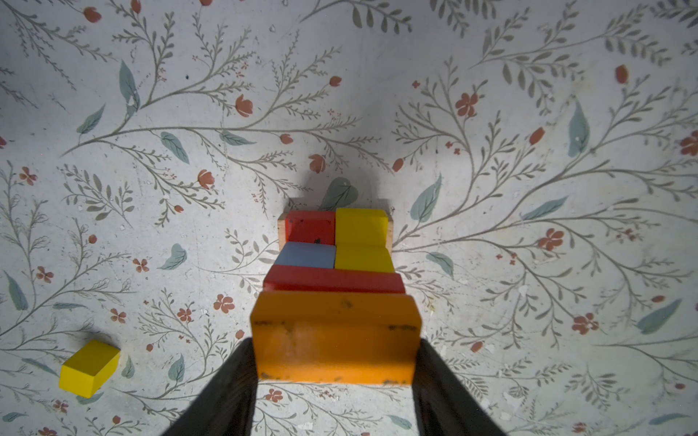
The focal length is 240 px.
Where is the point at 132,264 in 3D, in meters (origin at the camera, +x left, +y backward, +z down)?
(0.158, -0.189, 0.037)

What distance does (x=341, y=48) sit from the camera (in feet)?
0.465

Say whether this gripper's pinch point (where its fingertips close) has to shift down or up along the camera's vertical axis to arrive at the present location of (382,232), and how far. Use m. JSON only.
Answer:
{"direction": "up", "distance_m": 0.040}

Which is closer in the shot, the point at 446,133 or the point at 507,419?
the point at 446,133

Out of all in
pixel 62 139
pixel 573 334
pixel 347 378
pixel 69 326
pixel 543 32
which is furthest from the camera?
pixel 69 326

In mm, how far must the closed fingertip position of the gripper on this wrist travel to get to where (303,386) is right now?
156

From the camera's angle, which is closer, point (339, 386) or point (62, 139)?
point (62, 139)

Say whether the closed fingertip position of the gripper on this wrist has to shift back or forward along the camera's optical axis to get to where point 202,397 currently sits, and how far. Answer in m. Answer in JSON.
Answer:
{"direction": "back", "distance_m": 0.029}

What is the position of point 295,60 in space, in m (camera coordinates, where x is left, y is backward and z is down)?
(0.025, -0.144, -0.084)

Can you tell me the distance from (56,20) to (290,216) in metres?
0.176

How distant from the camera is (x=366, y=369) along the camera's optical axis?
8.7cm

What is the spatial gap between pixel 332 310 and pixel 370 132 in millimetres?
107

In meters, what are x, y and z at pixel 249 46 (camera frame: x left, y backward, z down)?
(0.051, -0.144, -0.091)

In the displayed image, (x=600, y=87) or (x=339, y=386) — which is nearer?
(x=600, y=87)

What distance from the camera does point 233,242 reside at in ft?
0.589

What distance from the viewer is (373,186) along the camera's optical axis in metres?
0.163

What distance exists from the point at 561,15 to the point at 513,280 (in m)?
0.154

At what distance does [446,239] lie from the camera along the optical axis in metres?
0.171

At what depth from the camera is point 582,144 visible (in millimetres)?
150

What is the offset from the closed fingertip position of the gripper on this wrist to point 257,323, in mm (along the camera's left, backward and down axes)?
(25, 13, -16)

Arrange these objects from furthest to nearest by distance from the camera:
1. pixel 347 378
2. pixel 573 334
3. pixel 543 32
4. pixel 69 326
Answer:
pixel 69 326, pixel 573 334, pixel 543 32, pixel 347 378

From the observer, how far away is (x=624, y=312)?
0.180 meters

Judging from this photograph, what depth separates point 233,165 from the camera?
164mm

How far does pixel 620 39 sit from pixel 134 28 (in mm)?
276

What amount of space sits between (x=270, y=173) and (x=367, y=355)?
0.393 feet

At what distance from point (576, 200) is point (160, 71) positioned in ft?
0.901

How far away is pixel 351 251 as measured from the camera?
5.33 inches
